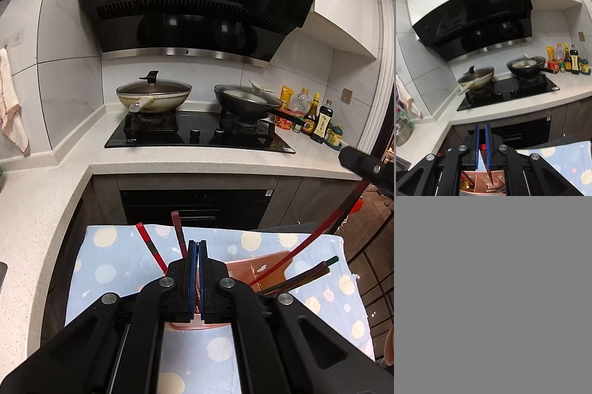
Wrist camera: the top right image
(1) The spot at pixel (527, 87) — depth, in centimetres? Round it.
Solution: 75 cm
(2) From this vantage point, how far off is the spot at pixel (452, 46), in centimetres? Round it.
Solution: 83 cm
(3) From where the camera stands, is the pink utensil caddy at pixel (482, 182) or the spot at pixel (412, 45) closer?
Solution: The pink utensil caddy at pixel (482, 182)
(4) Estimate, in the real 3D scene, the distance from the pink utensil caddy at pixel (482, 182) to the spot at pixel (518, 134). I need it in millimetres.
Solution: 497 mm
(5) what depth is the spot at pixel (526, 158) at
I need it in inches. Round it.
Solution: 3 in
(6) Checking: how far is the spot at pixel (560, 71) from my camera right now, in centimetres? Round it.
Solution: 84 cm
